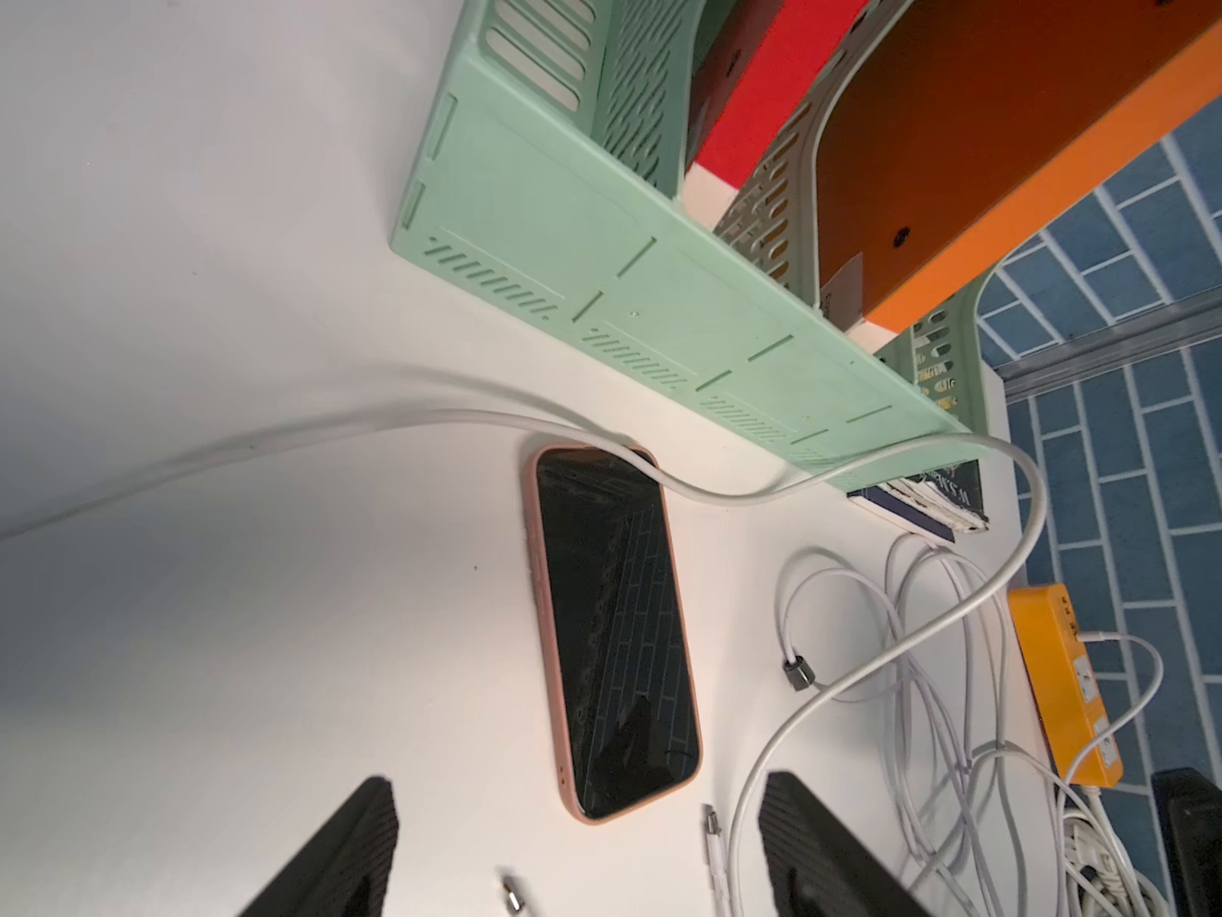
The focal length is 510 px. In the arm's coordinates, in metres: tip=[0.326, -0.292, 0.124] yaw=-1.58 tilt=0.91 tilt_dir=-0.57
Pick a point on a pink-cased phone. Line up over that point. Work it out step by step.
Pink-cased phone: pixel (531, 479)
Going straight down, the gripper lands at: (408, 713)
Offset right in the image ≈ 0.043 m
Offset up in the image ≈ 0.085 m
Image right, in the arm's axes = (cos(yaw), sin(yaw)) = (cos(-1.58), sin(-1.58)) = (-0.009, -1.000)
Image up, in the arm's axes = (-sin(yaw), cos(yaw)) = (1.000, -0.009)
Move = offset right × image right + offset up × image up = 0.043 × (-0.009, -1.000) + 0.085 × (1.000, -0.009) = (0.085, -0.044) m
New position = tip + move = (0.326, -0.292) + (0.085, -0.044) = (0.411, -0.336) m
Distance to move = √(0.085² + (-0.044)²) = 0.096 m
Lined up to begin with (within 0.02 m)? 0.096 ≥ 0.02, so no
